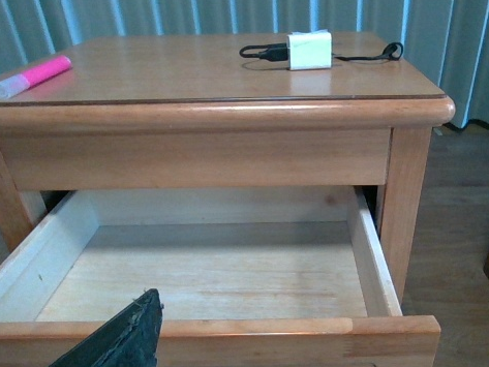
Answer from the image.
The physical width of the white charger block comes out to 45 millimeters.
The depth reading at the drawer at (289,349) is 266 millimeters.
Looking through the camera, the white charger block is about 446 millimeters away.
